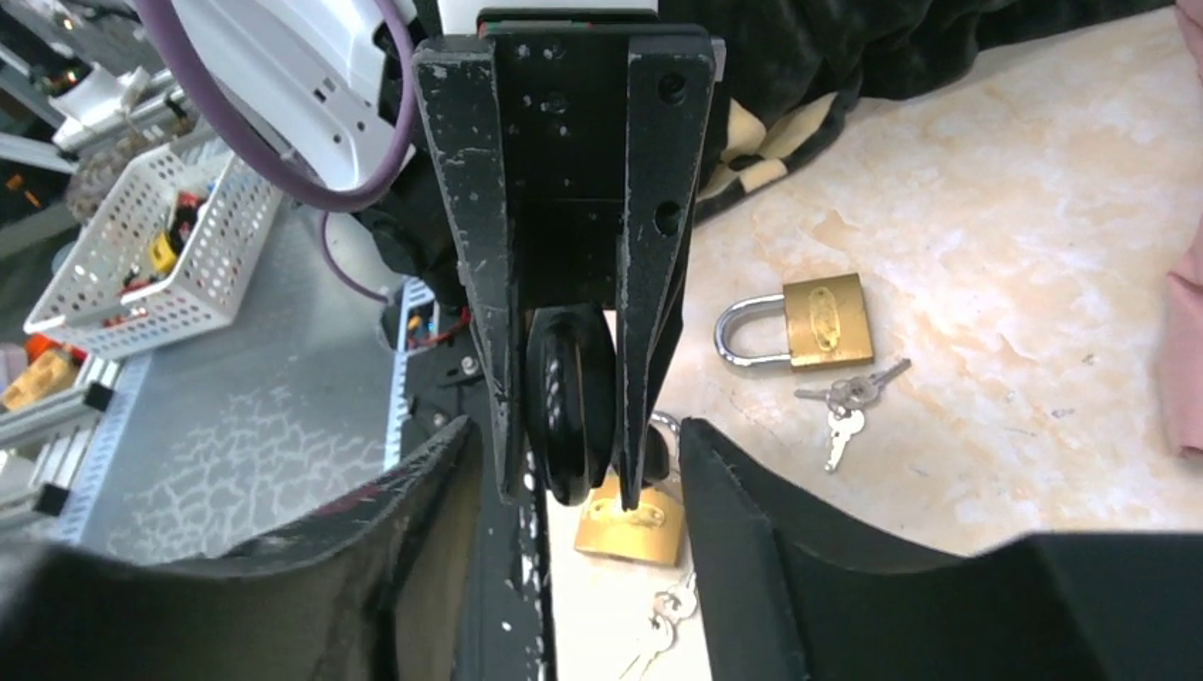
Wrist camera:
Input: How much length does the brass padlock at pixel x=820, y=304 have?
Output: 100 millimeters
